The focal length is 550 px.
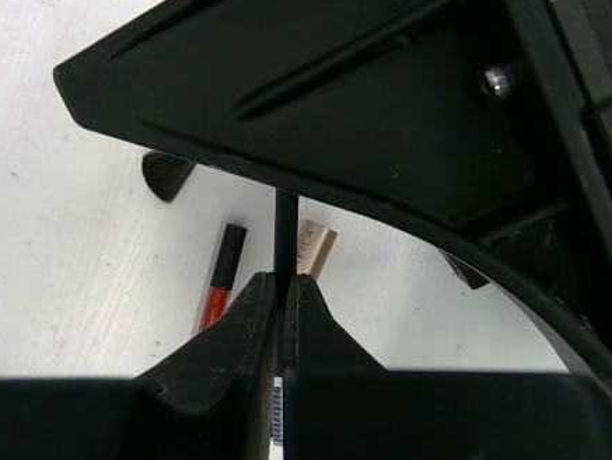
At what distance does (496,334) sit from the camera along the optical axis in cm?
36.9

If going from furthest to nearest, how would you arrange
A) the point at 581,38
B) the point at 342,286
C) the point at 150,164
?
the point at 342,286 > the point at 150,164 > the point at 581,38

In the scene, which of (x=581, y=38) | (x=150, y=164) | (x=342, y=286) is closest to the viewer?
(x=581, y=38)

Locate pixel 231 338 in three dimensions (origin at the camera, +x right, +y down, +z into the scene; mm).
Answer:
(-13, 19, 98)

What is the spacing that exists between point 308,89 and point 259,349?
48mm

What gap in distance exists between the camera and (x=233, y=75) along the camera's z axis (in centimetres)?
10.0

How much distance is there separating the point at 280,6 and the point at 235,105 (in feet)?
0.064

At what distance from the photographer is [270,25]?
98mm

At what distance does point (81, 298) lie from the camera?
31.8 cm

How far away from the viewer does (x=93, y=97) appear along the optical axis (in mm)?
103

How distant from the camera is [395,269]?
0.352 m

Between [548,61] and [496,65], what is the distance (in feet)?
0.037

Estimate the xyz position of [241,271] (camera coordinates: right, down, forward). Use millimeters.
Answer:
(-39, 25, 334)

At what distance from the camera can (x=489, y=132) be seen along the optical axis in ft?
0.320

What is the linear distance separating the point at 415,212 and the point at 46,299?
27.8 cm

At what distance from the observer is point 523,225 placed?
0.096m

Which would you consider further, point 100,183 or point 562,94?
point 100,183

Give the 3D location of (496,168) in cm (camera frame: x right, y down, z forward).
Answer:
(3.4, -1.1, 9.8)

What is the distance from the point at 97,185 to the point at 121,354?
100 mm

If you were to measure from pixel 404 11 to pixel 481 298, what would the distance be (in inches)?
11.83

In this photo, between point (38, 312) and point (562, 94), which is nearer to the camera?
point (562, 94)

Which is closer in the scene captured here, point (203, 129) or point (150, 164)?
point (203, 129)

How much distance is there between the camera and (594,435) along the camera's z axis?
32 mm
